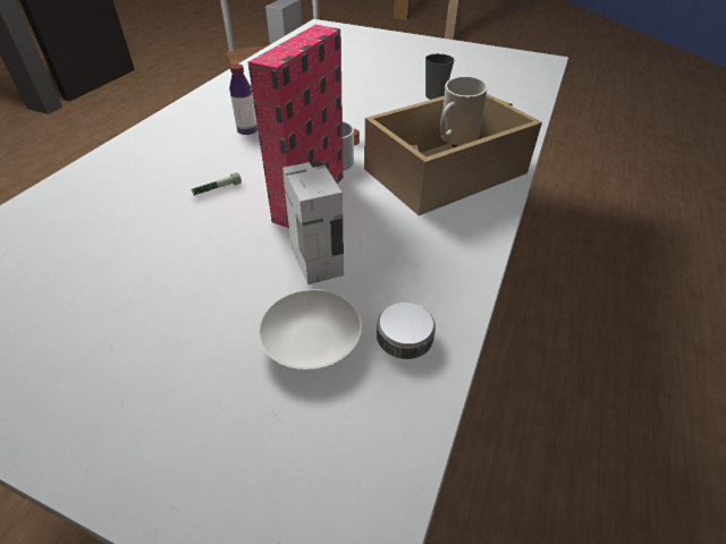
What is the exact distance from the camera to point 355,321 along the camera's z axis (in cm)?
69.3

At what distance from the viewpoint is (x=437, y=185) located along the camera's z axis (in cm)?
89.5

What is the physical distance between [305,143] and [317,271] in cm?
23.1

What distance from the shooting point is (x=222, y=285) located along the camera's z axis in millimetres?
777

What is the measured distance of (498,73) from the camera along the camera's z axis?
1.454 meters

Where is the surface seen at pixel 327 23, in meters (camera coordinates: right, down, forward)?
(-0.135, -0.944, 1.786)

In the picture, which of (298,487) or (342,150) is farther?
(342,150)

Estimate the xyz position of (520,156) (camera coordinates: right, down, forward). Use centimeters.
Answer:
(32.9, -24.1, 98.6)

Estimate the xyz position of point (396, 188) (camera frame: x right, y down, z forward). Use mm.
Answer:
(68, -169, 954)

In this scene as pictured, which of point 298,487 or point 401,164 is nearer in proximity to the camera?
point 298,487

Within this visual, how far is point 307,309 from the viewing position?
72.8 centimetres

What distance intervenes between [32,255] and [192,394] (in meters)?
0.444

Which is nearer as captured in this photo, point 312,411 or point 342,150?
point 312,411

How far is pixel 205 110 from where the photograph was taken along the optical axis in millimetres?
1239

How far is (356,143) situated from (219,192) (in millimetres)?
346

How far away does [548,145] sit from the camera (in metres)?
2.400

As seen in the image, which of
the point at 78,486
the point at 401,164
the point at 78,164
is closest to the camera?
the point at 78,486

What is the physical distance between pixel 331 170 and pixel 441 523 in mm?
843

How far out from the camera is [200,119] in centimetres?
120.1

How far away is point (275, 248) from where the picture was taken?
0.844 m

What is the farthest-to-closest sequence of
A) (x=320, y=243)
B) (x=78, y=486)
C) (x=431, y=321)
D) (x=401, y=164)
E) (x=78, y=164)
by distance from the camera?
(x=78, y=164) → (x=401, y=164) → (x=320, y=243) → (x=431, y=321) → (x=78, y=486)

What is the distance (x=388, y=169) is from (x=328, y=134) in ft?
0.473

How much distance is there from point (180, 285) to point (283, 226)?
0.710 feet
